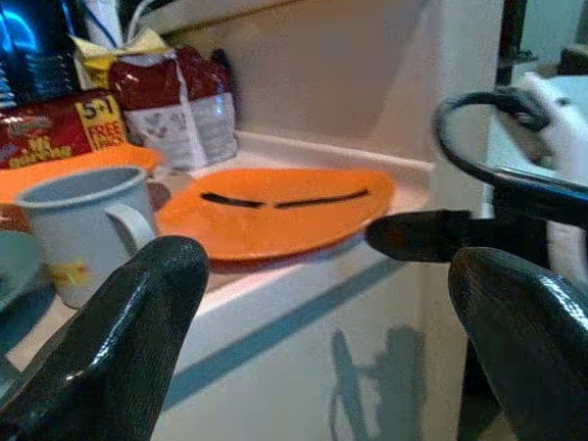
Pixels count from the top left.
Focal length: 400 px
> So how far away from us is point (x=150, y=320) in this picture (cm)? Round it. Number only.
7
> How distant is point (x=361, y=387) from point (x=461, y=56) (cm)? Round it. Number only.
34
> camera distance: point (x=361, y=387) less than point (x=434, y=76)?
no
> Determine the distance from point (x=58, y=211) to point (x=188, y=265). Measure in cm. Round it. Number only.
19
